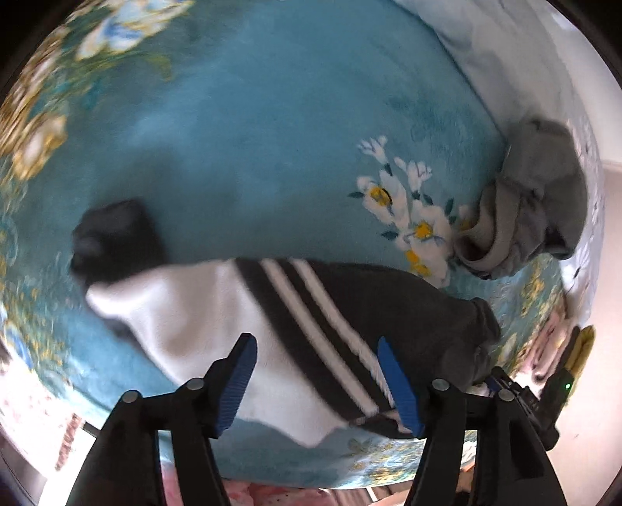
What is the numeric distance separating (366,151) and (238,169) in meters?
0.115

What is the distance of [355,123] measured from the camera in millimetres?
186

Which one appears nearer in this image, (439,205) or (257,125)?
(257,125)

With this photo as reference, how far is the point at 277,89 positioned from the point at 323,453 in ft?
1.575

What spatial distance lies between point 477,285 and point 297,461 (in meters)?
0.393

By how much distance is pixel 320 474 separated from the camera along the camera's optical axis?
0.331m

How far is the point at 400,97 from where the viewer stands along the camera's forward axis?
0.608ft

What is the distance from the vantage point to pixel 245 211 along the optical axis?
18.7 centimetres

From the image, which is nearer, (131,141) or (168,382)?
(131,141)

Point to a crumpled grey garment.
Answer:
(536, 195)

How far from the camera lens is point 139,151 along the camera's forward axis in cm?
14.6

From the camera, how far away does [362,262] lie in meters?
0.226

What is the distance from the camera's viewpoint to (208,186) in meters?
0.173

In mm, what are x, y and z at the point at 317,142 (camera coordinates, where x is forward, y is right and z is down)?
(184, 3, -110)

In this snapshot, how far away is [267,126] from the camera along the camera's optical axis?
0.558 ft

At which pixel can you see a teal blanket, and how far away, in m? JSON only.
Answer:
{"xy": [252, 136], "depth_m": 0.170}

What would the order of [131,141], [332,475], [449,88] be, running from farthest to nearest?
1. [332,475]
2. [449,88]
3. [131,141]

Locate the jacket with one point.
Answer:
(272, 331)

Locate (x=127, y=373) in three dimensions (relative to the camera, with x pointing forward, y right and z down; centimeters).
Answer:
(19.2, -21.3, 11.8)

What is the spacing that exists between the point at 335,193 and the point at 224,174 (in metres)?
0.096
